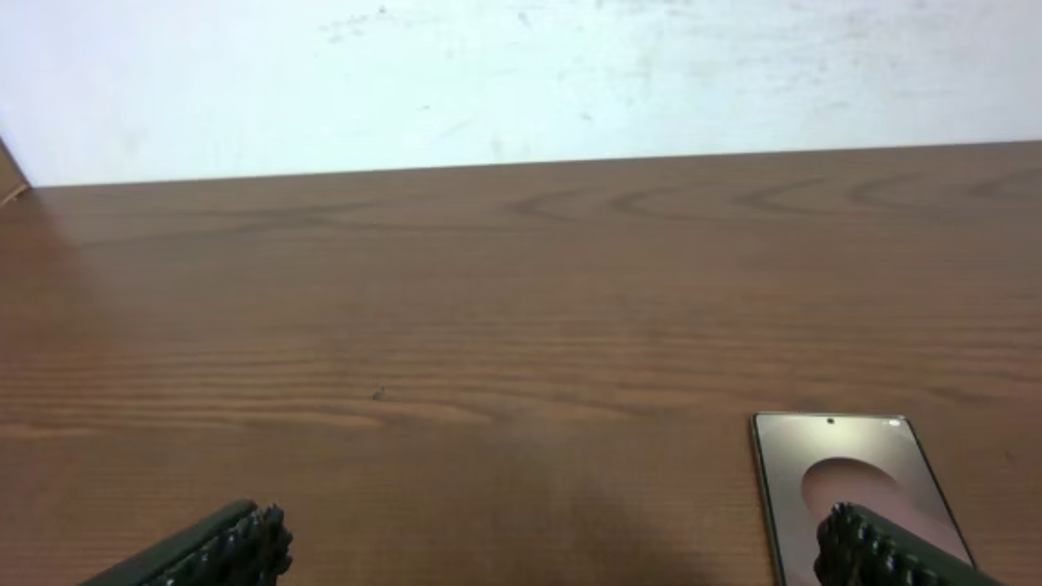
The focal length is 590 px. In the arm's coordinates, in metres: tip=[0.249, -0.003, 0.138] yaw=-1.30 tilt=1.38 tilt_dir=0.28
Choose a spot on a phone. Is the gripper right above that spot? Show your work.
Phone: pixel (835, 457)
Going straight down, the gripper lands: below the image
Gap right in the image ≈ 0.128 m
Gap up in the image ≈ 0.128 m
Image right, in the arm's axes = (cos(yaw), sin(yaw)) = (cos(-1.30), sin(-1.30)) = (0.267, -0.964)
Image up, in the arm's axes = (-sin(yaw), cos(yaw)) = (0.964, 0.267)
Move = gap right * image right + gap up * image up = 0.128 * (0.267, -0.964) + 0.128 * (0.964, 0.267) = (0.158, -0.089) m
Target = tip + move = (0.249, -0.003) + (0.158, -0.089) = (0.407, -0.092) m
Length of the move = sqrt(0.158^2 + (-0.089)^2) = 0.181 m
Lined up (within 0.02 m)? 0.181 >= 0.02, so no
